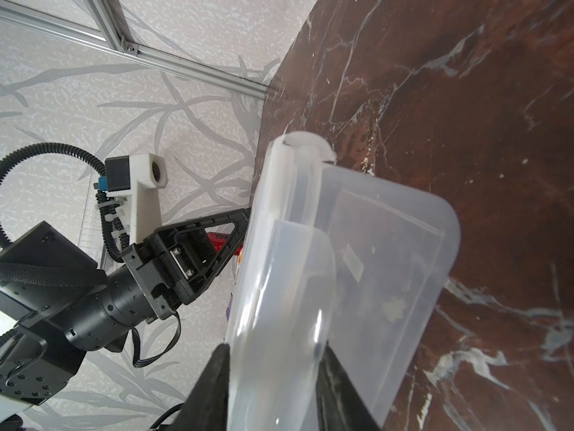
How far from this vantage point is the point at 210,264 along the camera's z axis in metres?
0.208

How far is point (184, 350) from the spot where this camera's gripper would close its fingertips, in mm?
765

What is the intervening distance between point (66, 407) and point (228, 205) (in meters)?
0.673

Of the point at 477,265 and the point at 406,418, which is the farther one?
the point at 406,418

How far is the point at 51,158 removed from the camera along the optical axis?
57.9 cm

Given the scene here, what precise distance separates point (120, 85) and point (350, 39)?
25.41 inches

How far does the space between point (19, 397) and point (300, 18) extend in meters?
0.639

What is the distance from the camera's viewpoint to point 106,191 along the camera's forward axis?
23.1cm

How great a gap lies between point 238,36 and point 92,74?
404 mm

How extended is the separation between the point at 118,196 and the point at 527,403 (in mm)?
295

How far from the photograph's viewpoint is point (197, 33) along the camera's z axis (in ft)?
1.798

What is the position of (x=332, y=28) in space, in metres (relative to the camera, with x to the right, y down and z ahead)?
(0.058, -0.225, 0.319)

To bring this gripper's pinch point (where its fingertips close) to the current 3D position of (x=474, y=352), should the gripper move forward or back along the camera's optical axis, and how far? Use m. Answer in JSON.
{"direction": "forward", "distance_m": 0.024}

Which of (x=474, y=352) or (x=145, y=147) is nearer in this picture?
(x=474, y=352)

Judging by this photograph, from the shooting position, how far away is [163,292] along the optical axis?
196mm

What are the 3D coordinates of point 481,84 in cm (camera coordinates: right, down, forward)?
(10.2, -6.4, 13.5)

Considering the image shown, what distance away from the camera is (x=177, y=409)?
48.3 centimetres

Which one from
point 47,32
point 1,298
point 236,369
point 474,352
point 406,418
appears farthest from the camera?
point 47,32

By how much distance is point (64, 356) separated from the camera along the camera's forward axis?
0.213 meters

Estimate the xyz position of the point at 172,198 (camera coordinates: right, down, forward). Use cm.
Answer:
(-33.4, -4.6, 68.5)

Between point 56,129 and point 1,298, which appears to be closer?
point 1,298

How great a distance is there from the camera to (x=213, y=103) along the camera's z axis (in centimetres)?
70.8

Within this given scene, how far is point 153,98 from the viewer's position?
0.654m

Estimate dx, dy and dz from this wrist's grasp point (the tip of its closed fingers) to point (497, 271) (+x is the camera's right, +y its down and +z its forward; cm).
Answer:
(10.0, -2.7, 2.1)

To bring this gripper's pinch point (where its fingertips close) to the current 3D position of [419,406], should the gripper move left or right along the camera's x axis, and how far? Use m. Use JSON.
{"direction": "right", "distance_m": 0.079}

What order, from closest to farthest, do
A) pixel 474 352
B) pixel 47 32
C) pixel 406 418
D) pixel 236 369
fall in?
pixel 236 369, pixel 474 352, pixel 406 418, pixel 47 32

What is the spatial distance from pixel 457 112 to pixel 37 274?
0.323 metres
